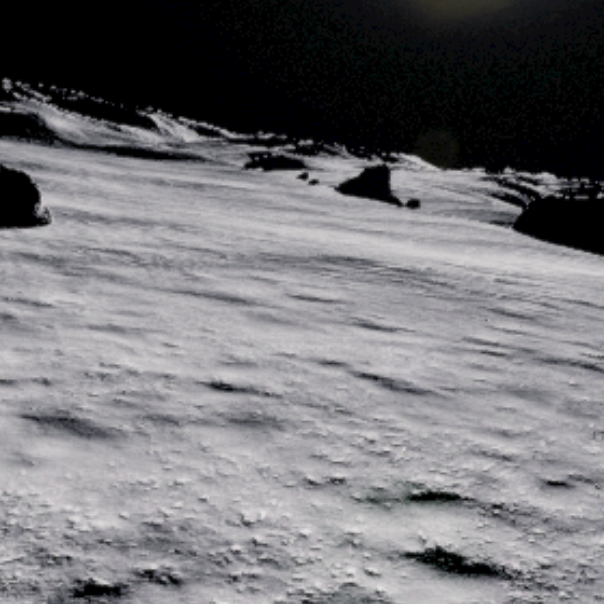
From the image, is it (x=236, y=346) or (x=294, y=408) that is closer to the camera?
(x=294, y=408)

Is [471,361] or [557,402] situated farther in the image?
[471,361]

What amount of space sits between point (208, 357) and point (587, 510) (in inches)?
214

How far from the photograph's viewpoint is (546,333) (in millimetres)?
13763

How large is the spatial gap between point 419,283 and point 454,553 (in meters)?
14.7

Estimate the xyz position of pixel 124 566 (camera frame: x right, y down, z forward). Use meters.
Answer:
(-1.06, 1.64, 4.79)

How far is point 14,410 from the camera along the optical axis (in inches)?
286

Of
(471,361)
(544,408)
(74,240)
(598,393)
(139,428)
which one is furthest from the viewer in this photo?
(74,240)

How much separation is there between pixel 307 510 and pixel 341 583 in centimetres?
101

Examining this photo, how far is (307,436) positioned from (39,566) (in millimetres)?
2955

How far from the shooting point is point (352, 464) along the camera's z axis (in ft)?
21.6

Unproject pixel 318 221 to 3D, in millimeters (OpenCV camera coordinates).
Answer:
(1448, -5895, 50239)

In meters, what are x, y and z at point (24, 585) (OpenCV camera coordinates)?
(-1.55, 1.63, 4.55)

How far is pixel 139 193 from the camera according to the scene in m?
56.9

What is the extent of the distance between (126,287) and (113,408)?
728 cm

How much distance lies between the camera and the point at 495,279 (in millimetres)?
22847

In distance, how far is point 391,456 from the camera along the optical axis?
687cm

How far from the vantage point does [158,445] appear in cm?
670

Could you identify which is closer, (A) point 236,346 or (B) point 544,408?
(B) point 544,408

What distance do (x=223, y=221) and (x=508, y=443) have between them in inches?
1334

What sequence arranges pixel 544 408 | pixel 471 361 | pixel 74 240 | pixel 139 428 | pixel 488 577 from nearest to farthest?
pixel 488 577
pixel 139 428
pixel 544 408
pixel 471 361
pixel 74 240

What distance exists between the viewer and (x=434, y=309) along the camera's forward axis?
15.2 m

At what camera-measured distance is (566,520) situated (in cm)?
576
